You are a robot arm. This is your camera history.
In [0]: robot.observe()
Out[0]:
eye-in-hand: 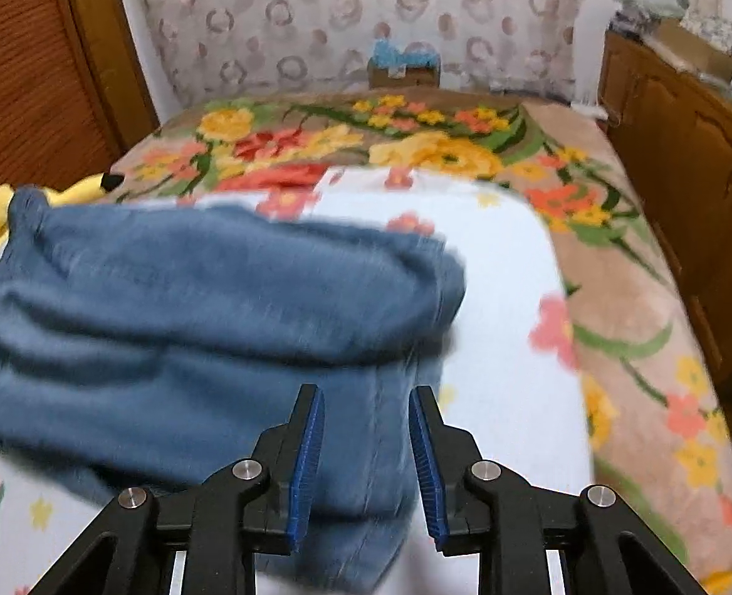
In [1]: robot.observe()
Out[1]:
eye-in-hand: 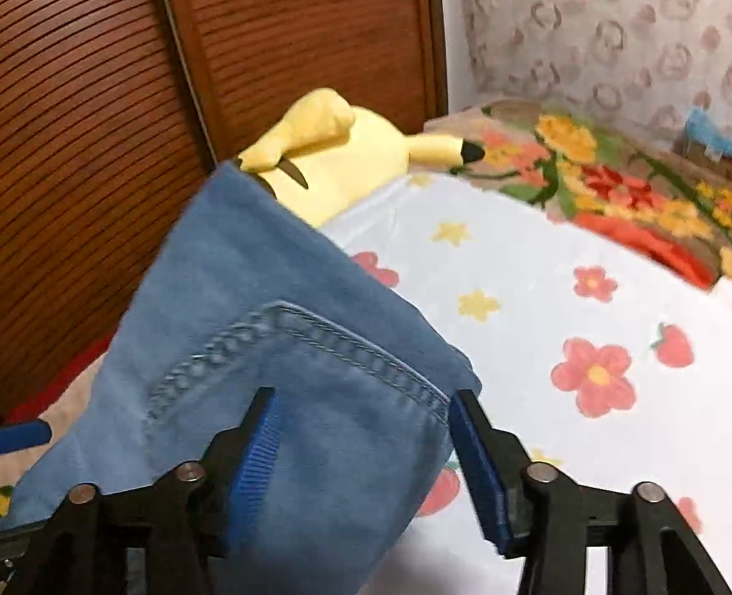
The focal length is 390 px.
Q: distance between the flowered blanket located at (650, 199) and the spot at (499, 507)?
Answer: approx. 99.3 centimetres
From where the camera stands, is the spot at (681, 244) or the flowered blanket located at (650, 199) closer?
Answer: the spot at (681, 244)
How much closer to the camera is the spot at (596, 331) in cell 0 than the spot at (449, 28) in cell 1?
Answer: 112.0 centimetres
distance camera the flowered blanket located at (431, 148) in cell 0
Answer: approx. 90.5 centimetres
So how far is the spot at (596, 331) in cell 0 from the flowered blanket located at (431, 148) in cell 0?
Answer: approx. 60.9 centimetres
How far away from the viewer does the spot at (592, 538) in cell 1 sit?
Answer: approx. 6.3 centimetres
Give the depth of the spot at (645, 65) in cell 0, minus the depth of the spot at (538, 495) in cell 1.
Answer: 97.8 centimetres
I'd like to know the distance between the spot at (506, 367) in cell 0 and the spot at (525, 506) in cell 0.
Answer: approx. 12.5 centimetres
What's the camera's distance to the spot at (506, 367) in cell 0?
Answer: approx. 18.6 centimetres
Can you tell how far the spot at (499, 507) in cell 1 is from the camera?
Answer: approx. 7.0 centimetres
